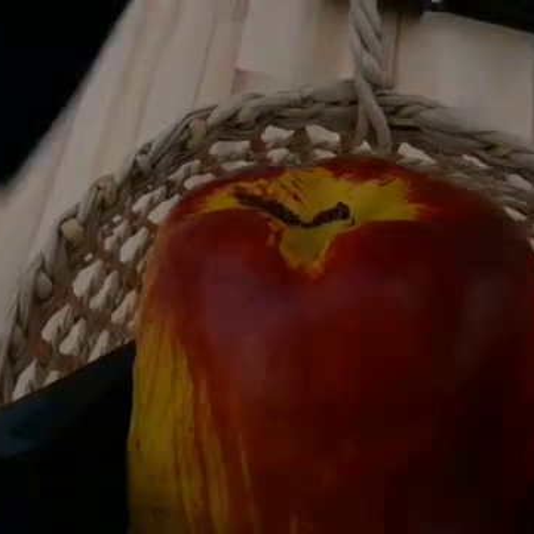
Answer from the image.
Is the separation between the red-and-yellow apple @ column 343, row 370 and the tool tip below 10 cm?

yes

